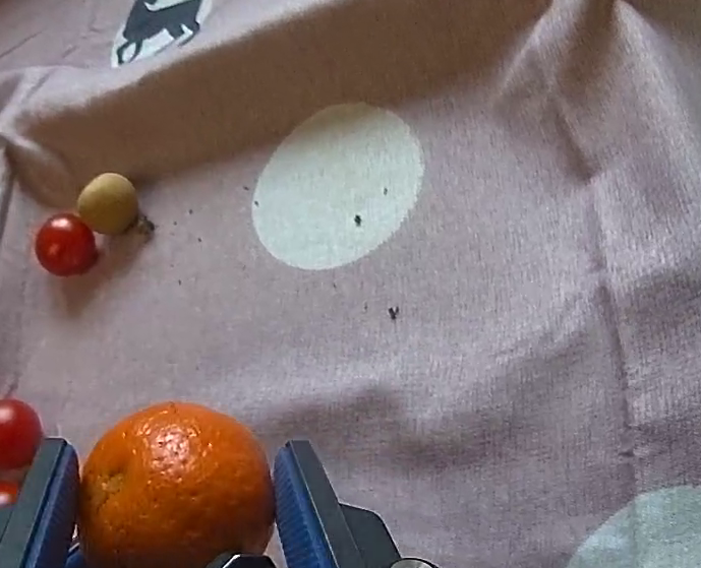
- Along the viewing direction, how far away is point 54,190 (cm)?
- 27.1 cm.
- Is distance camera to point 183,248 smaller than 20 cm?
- No.
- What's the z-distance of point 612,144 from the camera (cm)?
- 17.5 cm.
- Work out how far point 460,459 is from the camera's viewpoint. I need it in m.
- 0.165 m.
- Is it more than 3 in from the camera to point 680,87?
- Yes.
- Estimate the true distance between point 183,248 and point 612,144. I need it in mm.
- 163 mm.
